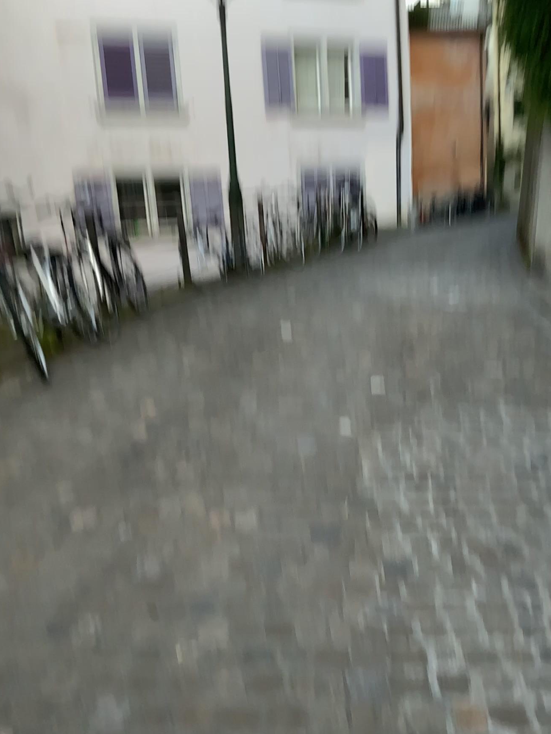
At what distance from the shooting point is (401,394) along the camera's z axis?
3893mm

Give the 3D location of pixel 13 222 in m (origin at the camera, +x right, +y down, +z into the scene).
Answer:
(-1.67, -0.92, 4.35)

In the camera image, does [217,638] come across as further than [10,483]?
No

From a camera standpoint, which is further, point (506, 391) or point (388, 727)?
point (506, 391)

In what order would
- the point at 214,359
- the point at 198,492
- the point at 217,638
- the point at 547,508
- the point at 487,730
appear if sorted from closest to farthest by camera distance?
1. the point at 487,730
2. the point at 217,638
3. the point at 547,508
4. the point at 198,492
5. the point at 214,359

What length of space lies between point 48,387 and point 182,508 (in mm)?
1893

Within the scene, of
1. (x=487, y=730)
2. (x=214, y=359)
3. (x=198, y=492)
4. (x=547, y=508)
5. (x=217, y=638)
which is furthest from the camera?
(x=214, y=359)

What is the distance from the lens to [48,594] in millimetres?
2171

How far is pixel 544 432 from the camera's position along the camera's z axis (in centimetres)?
328

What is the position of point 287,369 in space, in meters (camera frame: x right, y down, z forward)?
(0.08, 0.01, 4.45)

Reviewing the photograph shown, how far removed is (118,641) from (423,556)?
102 centimetres

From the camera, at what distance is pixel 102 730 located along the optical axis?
64.2 inches

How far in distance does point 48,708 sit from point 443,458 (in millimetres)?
1941

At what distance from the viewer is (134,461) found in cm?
315

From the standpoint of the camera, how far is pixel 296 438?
3337 mm

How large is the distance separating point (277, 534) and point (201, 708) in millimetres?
857

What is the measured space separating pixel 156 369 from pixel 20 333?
885 millimetres

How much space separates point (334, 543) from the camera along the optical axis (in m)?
2.40

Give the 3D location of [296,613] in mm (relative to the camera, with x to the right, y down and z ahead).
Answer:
(64, 741, 2027)

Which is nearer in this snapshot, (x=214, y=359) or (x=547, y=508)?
(x=547, y=508)

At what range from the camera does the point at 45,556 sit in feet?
7.87

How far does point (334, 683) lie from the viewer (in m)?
1.74

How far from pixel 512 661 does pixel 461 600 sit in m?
0.27
